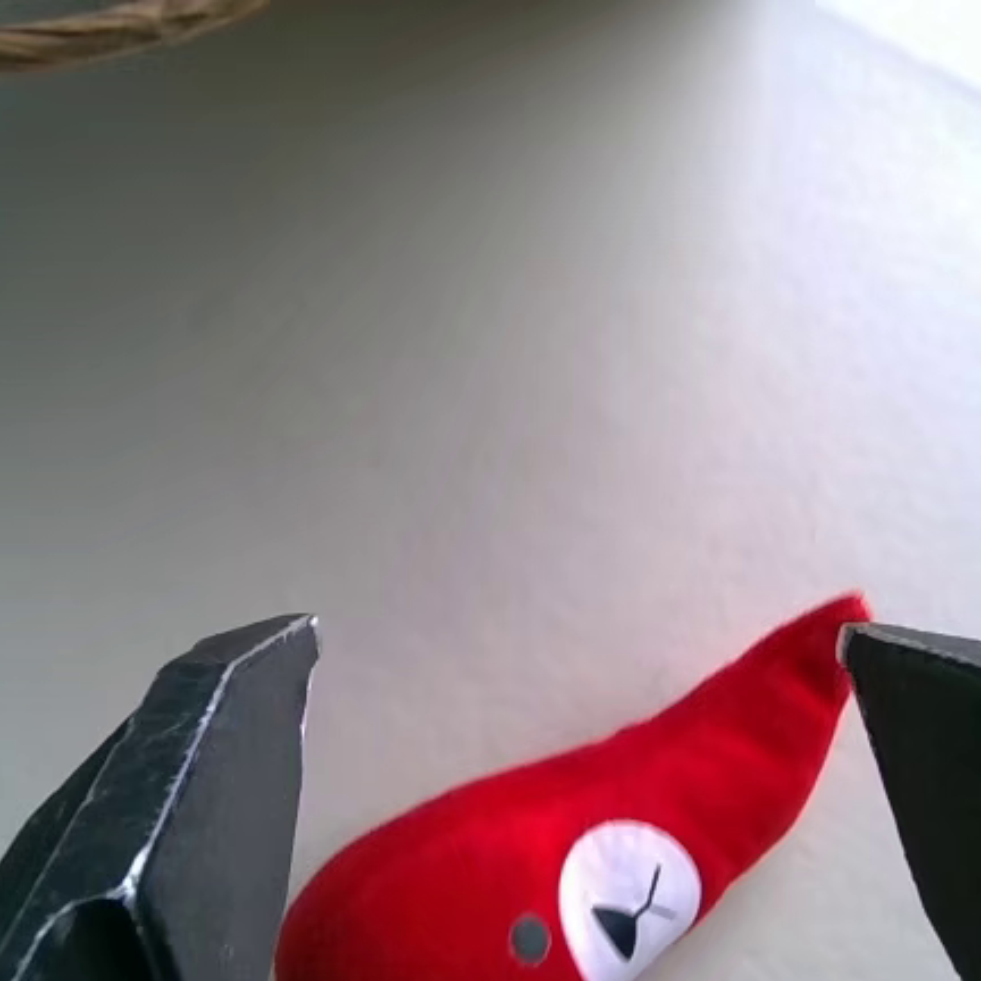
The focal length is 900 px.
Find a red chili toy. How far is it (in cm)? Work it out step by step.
Position in the image: (571, 873)
Endpoints: (551, 759), (652, 962)
Span in the image = sqrt((652 - 551)^2 + (962 - 759)^2) = 227 px
Actual span: about 3.7 cm
Depth = focal length * actual span / span in the image = 900 * 3.7 / 227 = 14.7 cm
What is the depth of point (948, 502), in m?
0.188
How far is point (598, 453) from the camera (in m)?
0.195
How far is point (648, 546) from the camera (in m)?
0.187
